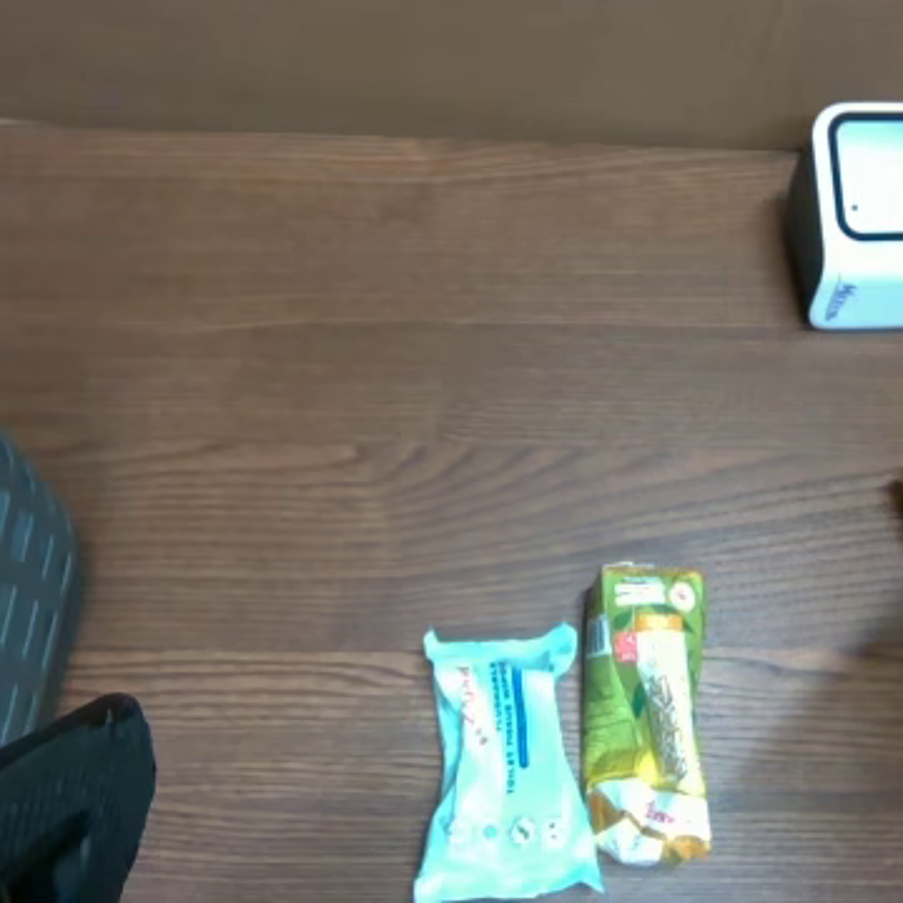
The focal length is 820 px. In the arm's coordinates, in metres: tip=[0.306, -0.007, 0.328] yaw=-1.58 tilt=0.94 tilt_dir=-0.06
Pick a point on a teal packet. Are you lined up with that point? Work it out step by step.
Teal packet: pixel (507, 851)
Where the gripper would land if lowered straight down: (508, 841)
Error right in the image ≈ 0.000 m
Error up in the image ≈ -0.004 m
Image right, in the arm's axes = (cos(yaw), sin(yaw)) = (cos(-1.58), sin(-1.58)) = (-0.009, -1.000)
Image up, in the arm's axes = (-sin(yaw), cos(yaw)) = (1.000, -0.009)
Move = error right · image right + error up · image up = 0.000 · (-0.009, -1.000) + (-0.004) · (1.000, -0.009) = (-0.004, 0.000) m
New position = tip + move = (0.306, -0.007) + (-0.004, 0.000) = (0.302, -0.007) m
Length of the move = √((-0.004)² + 0.000²) = 0.004 m
Lined up (within 0.02 m)? 0.004 < 0.02, so yes
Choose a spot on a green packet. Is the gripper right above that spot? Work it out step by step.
Green packet: pixel (648, 600)
Where the gripper would land if lowered straight down: (508, 841)
Error right in the image ≈ 0.063 m
Error up in the image ≈ 0.108 m
Image right, in the arm's axes = (cos(yaw), sin(yaw)) = (cos(-1.58), sin(-1.58)) = (-0.009, -1.000)
Image up, in the arm's axes = (-sin(yaw), cos(yaw)) = (1.000, -0.009)
Move = error right · image right + error up · image up = 0.063 · (-0.009, -1.000) + 0.108 · (1.000, -0.009) = (0.107, -0.064) m
New position = tip + move = (0.306, -0.007) + (0.107, -0.064) = (0.413, -0.071) m
Length of the move = √(0.107² + (-0.064)²) = 0.125 m
Lined up (within 0.02 m)? 0.125 ≥ 0.02, so no
